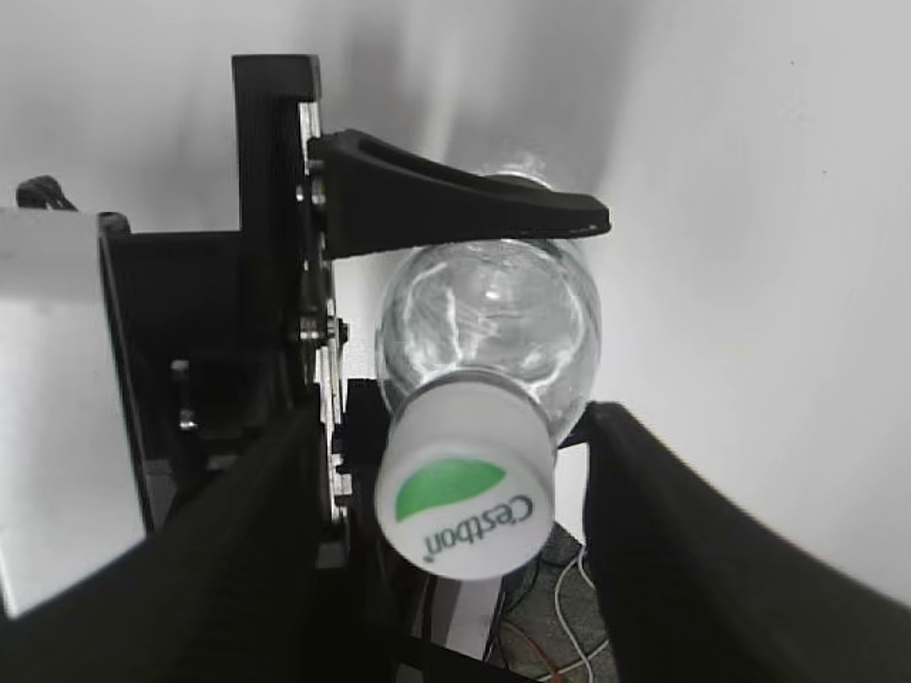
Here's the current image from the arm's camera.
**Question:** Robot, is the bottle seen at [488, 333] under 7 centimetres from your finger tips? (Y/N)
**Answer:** Y

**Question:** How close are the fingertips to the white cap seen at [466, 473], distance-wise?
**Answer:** About 1.1 centimetres

